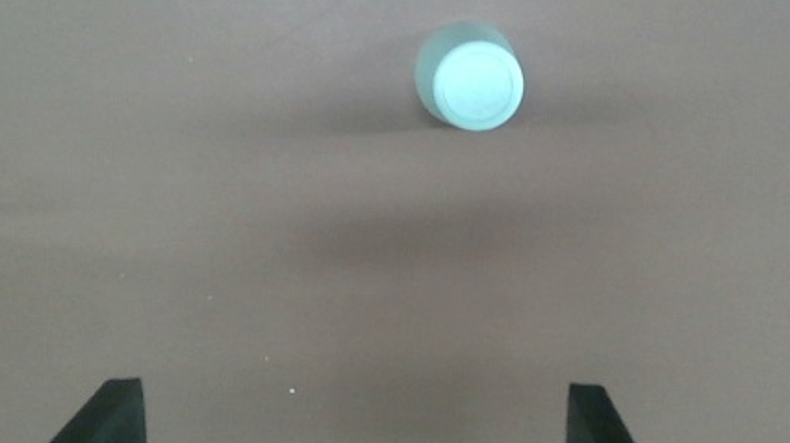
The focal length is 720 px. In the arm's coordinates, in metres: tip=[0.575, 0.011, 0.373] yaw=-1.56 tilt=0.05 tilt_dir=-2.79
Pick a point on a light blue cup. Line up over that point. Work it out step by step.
Light blue cup: pixel (470, 82)
Spot straight below the gripper: (383, 139)
Error right in the image: about 0.057 m
Error up in the image: about 0.048 m
Image right, in the arm's axes = (cos(yaw), sin(yaw)) = (cos(-1.56), sin(-1.56)) = (0.011, -1.000)
Image up, in the arm's axes = (-sin(yaw), cos(yaw)) = (1.000, 0.011)
Move = error right * image right + error up * image up = 0.057 * (0.011, -1.000) + 0.048 * (1.000, 0.011) = (0.049, -0.056) m
Goal = tip + move = (0.575, 0.011) + (0.049, -0.056) = (0.624, -0.045) m
Length of the move = sqrt(0.049^2 + (-0.056)^2) = 0.074 m
Lined up already (within 0.02 m)? 0.074 >= 0.02, so no
